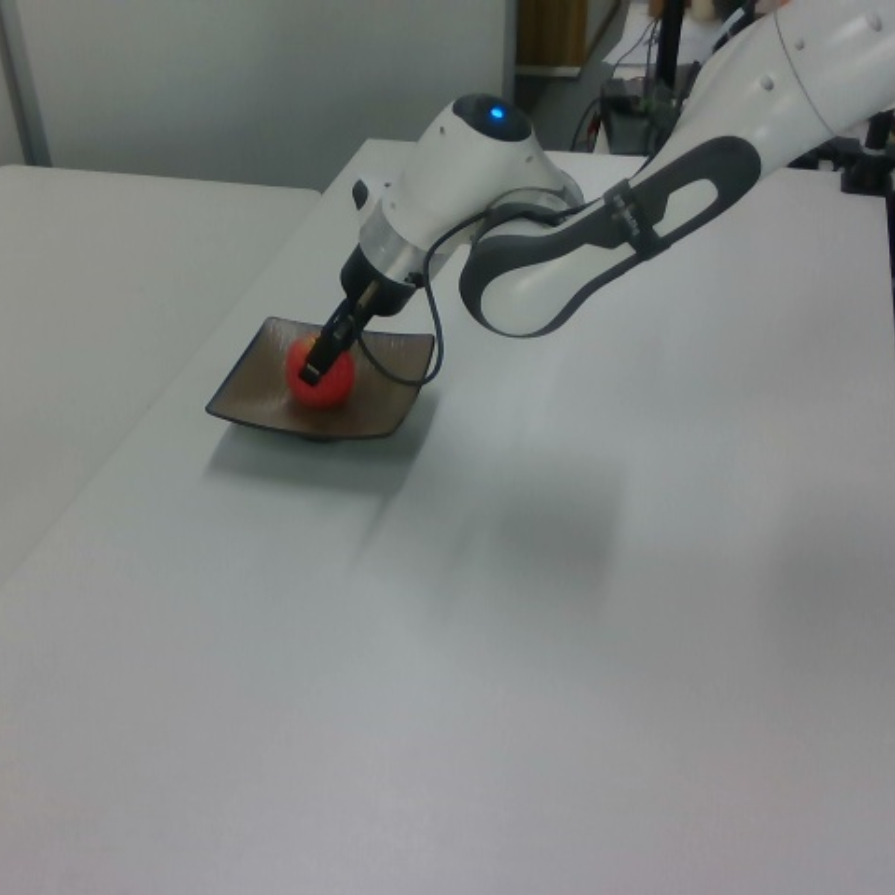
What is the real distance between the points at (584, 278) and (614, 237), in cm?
4.4
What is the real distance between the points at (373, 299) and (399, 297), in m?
0.026
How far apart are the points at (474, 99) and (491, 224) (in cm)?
10.9
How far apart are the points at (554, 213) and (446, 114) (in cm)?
12.7
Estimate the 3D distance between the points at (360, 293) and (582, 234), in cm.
25.7
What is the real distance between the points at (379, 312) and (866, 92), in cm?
46.3
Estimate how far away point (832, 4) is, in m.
0.843
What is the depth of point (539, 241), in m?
0.948
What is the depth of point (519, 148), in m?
0.977
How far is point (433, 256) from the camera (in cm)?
106.1
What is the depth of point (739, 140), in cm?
87.4
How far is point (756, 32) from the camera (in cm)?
88.0
